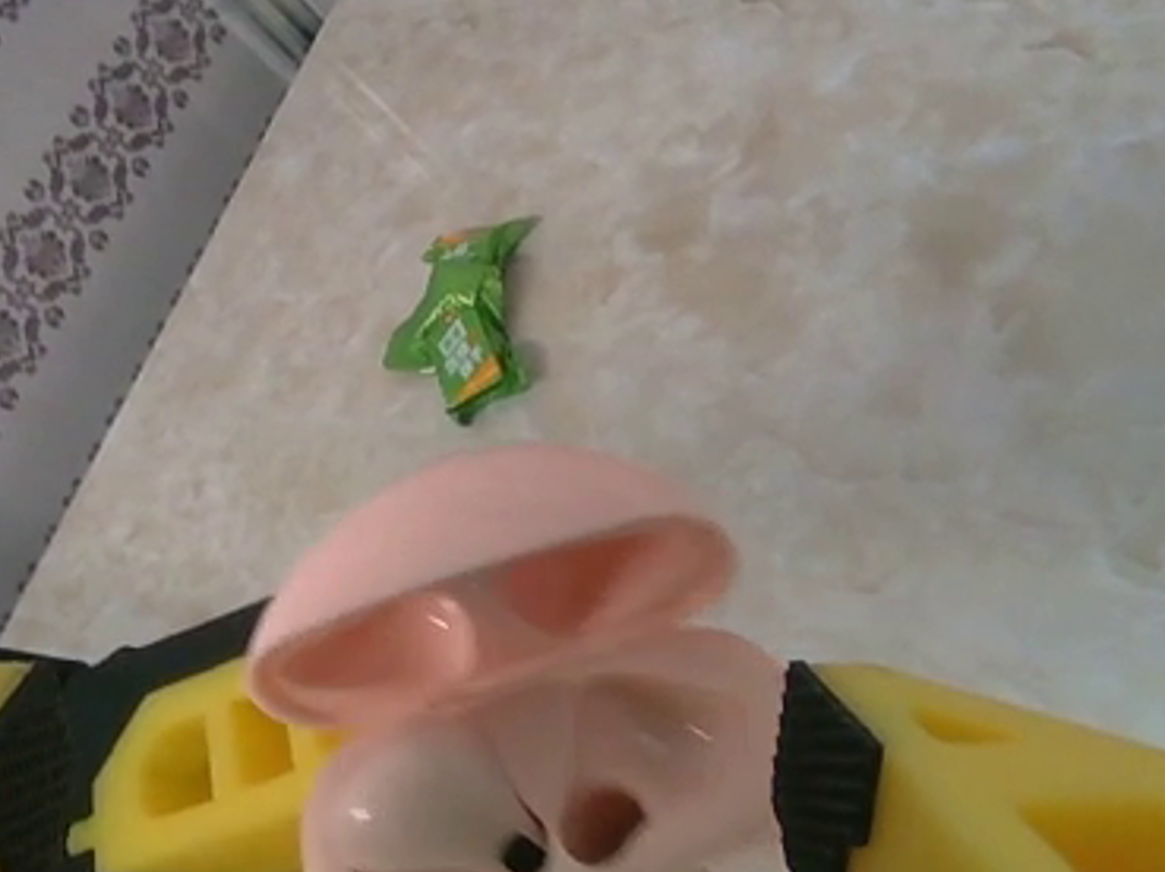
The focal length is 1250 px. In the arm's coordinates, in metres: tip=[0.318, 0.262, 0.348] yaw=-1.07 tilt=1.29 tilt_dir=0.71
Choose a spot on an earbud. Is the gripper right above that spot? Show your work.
Earbud: at (430, 829)
Spot straight below the gripper: (632, 845)
Error right in the image ~ -0.015 m
Error up in the image ~ 0.001 m
Image right, in the arm's axes = (cos(yaw), sin(yaw)) = (cos(-1.07), sin(-1.07)) = (0.480, -0.877)
Image up, in the arm's axes = (-sin(yaw), cos(yaw)) = (0.877, 0.480)
Move = error right * image right + error up * image up = -0.015 * (0.480, -0.877) + 0.001 * (0.877, 0.480) = (-0.006, 0.014) m
New position = tip + move = (0.318, 0.262) + (-0.006, 0.014) = (0.312, 0.276) m
Distance to move = sqrt((-0.006)**2 + 0.014**2) = 0.015 m
Lined up (within 0.02 m)? 0.015 < 0.02, so yes
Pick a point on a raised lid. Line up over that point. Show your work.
Raised lid: at (484, 576)
Spot straight below the gripper: (632, 845)
Error right in the image ~ 0.000 m
Error up in the image ~ 0.017 m
Image right, in the arm's axes = (cos(yaw), sin(yaw)) = (cos(-1.07), sin(-1.07)) = (0.480, -0.877)
Image up, in the arm's axes = (-sin(yaw), cos(yaw)) = (0.877, 0.480)
Move = error right * image right + error up * image up = 0.000 * (0.480, -0.877) + 0.017 * (0.877, 0.480) = (0.015, 0.008) m
New position = tip + move = (0.318, 0.262) + (0.015, 0.008) = (0.333, 0.270) m
Distance to move = sqrt(0.015**2 + 0.008**2) = 0.017 m
Lined up before moving (within 0.02 m)? 0.017 < 0.02, so yes
